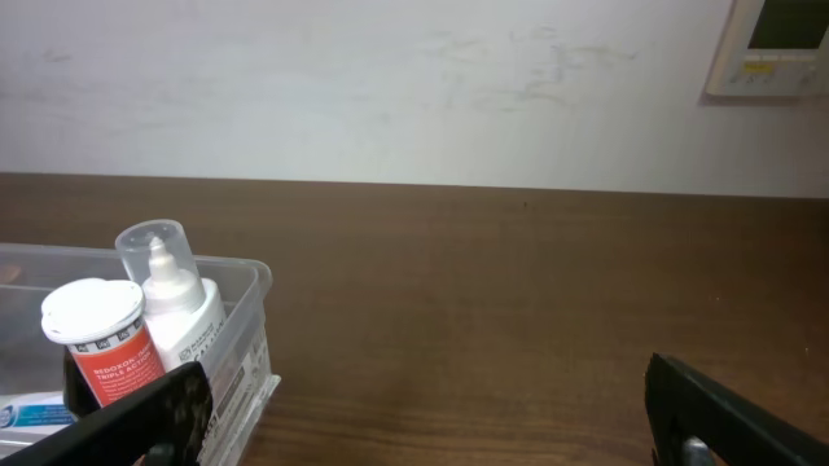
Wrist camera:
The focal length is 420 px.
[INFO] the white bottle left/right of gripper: left
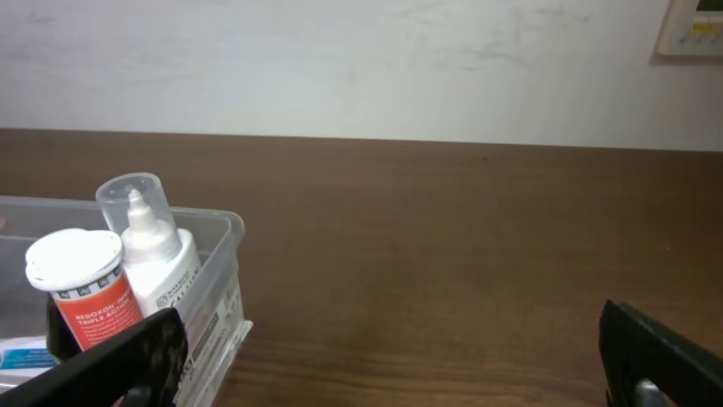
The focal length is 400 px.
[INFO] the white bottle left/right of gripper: left
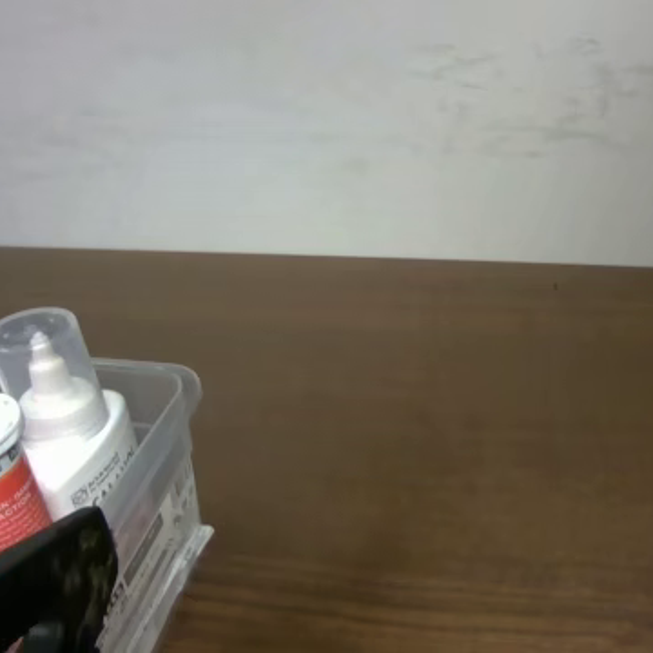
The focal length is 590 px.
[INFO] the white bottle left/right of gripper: left
